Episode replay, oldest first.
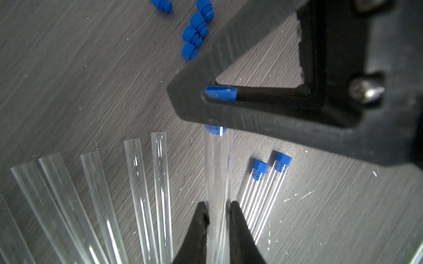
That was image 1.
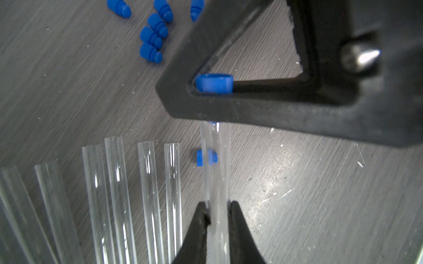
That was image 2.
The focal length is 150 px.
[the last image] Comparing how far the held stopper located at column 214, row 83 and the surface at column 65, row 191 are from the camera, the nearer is the held stopper located at column 214, row 83.
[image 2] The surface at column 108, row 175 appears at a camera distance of 15.8 centimeters.
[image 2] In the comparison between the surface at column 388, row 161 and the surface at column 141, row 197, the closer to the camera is the surface at column 141, row 197.
